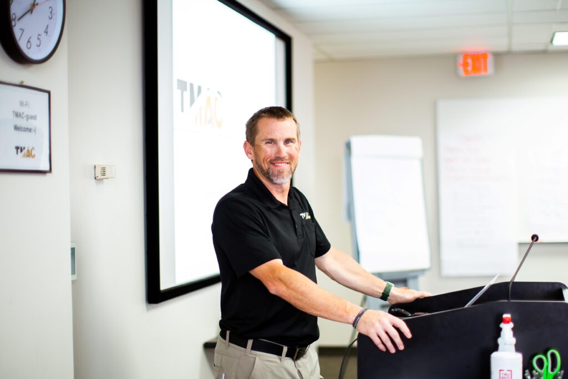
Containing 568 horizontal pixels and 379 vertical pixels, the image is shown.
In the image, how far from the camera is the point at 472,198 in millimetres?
4871

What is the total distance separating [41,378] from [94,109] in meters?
0.87

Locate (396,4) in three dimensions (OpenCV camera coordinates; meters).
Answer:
(0.64, -1.06, 3.33)

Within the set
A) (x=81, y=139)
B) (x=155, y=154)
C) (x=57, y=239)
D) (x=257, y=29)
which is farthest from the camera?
(x=257, y=29)

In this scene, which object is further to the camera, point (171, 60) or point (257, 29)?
point (257, 29)

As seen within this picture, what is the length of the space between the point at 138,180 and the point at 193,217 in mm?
454

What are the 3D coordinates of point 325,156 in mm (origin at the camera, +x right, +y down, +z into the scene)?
(365, -290, 5086)

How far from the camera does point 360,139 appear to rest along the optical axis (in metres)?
4.24

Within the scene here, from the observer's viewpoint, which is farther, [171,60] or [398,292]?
[171,60]

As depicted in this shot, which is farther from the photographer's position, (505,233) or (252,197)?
(505,233)

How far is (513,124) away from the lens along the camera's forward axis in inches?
191

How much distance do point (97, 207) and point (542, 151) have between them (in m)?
4.00

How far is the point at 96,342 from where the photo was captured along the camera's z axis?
6.26 ft

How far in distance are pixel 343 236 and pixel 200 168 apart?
2602 mm

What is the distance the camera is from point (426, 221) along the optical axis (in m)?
4.58

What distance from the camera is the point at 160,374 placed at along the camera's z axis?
2.33m

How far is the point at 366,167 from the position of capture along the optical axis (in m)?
4.20

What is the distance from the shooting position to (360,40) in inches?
170

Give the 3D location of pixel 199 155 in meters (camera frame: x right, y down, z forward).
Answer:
(-0.38, -0.15, 2.63)

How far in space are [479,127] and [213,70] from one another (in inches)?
114

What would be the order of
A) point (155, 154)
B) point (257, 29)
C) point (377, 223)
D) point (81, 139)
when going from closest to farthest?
point (81, 139) < point (155, 154) < point (257, 29) < point (377, 223)

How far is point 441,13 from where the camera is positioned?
355cm

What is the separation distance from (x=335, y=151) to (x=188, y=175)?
2.69 meters
